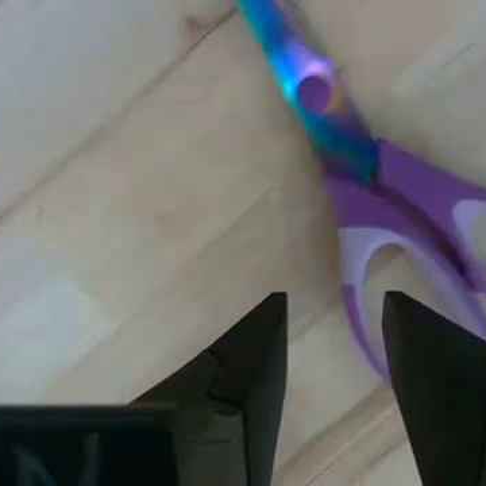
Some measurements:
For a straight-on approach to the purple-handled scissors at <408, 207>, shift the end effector 20 mm to the right and 20 mm up.
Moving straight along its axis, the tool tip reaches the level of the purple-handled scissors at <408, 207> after 31 mm.
